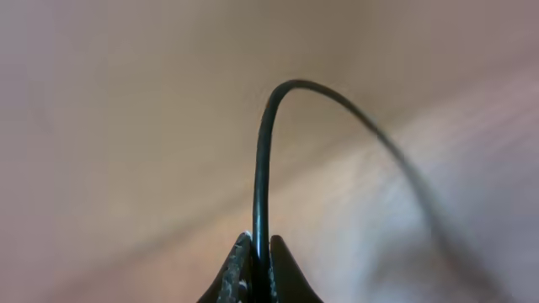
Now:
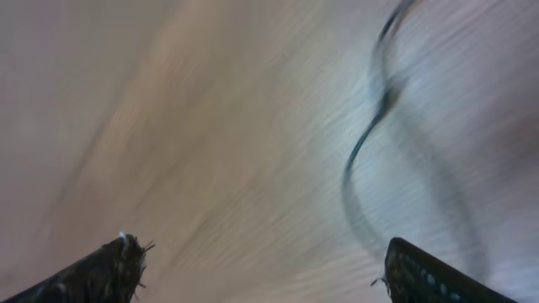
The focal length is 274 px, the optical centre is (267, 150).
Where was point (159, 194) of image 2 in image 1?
out of view
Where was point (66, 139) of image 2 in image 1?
[140, 238]
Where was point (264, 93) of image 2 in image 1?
out of view
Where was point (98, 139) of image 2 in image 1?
[176, 246]
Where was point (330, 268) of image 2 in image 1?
out of view
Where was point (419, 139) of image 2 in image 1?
out of view
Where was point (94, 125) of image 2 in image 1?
[182, 229]
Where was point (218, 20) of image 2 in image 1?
[465, 175]
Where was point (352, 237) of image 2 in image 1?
out of view
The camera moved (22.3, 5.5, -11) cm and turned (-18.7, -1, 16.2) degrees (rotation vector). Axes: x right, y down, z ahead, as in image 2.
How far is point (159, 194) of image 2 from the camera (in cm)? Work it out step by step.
In image 1: out of view, so can't triangulate
Estimated depth ≈ 43.1 cm
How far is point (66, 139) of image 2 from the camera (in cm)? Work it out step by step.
In image 1: (140, 238)
Lens distortion: small
Without the rotation = (140, 238) rotated by (18.7, 1, -16.2) degrees = (169, 175)
Shift in x = 169 - 66 = 103 px
Pixels from centre = 169 - 267 = -98 px
Depth = (focal length * move right - pixels from centre * move ahead) / shift = (274 * 22.3 - (-98) * (-11)) / 103 = (6110.2 - 1078) / 103 = 5032.2 / 103 = 48.9 cm
